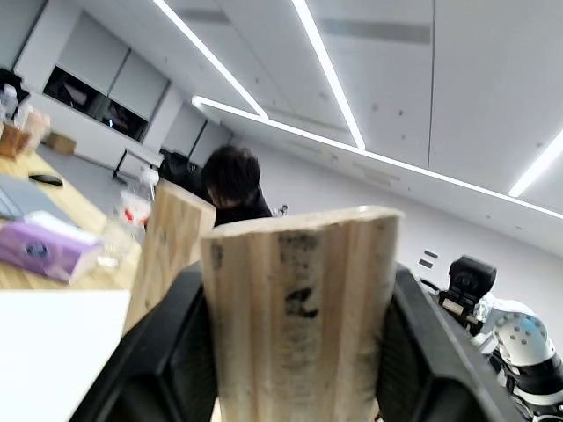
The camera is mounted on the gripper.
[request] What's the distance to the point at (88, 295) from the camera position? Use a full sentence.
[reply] Looking through the camera, the point at (88, 295) is about 17 in away.
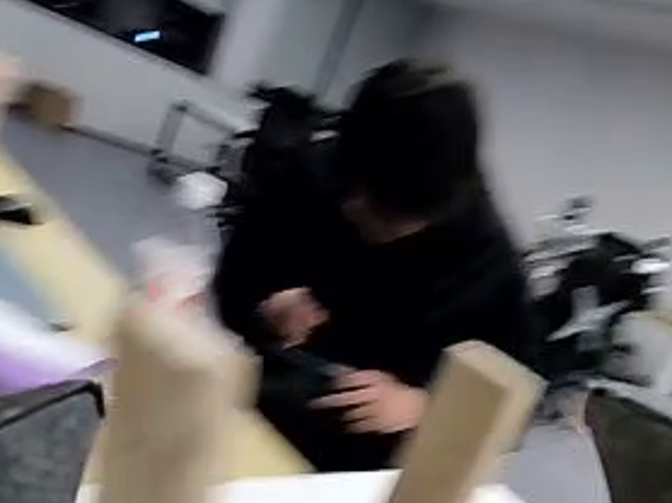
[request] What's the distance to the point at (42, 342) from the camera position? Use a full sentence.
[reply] Looking through the camera, the point at (42, 342) is about 22 in away.
